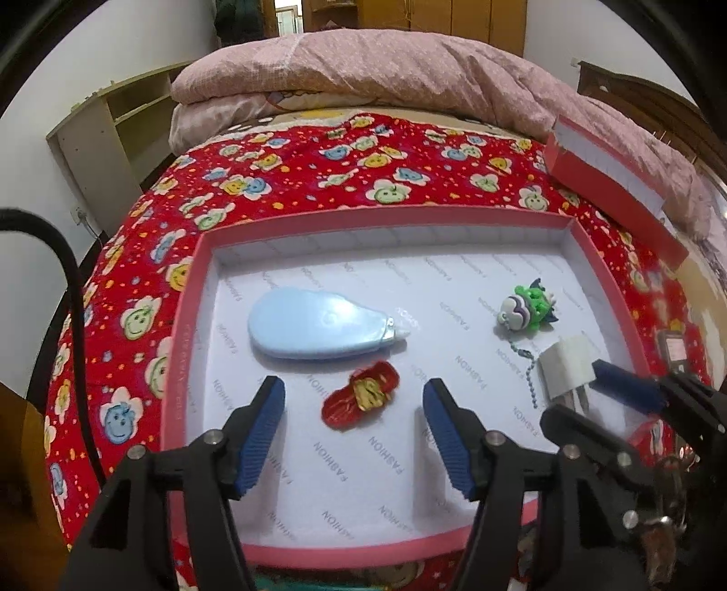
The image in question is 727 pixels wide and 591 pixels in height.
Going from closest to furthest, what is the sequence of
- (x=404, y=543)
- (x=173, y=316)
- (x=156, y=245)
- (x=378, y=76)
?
1. (x=404, y=543)
2. (x=173, y=316)
3. (x=156, y=245)
4. (x=378, y=76)

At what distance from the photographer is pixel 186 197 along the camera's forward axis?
0.842 ft

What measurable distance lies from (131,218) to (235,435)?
0.34 meters

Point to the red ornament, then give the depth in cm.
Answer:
[361,400], 12.0 cm

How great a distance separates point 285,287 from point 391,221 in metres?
0.08

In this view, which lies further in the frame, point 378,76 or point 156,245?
point 378,76

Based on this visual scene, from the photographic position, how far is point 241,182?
0.26m

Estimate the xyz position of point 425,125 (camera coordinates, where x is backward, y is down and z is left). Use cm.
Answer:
(-35.1, -28.6, -11.3)

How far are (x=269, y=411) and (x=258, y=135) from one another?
420mm

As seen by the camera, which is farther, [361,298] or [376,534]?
[361,298]

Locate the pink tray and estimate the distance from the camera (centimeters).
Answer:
(364, 217), 16.2 centimeters

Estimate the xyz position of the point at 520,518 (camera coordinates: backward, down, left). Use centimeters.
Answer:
(-4.2, 4.8, -3.9)

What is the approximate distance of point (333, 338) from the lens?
136mm

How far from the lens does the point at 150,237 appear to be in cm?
21.5

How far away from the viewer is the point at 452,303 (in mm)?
161

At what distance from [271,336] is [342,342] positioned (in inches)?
1.45

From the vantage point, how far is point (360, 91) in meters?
0.45

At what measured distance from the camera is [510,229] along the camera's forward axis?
17.4 centimetres

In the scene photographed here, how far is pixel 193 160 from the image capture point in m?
0.33
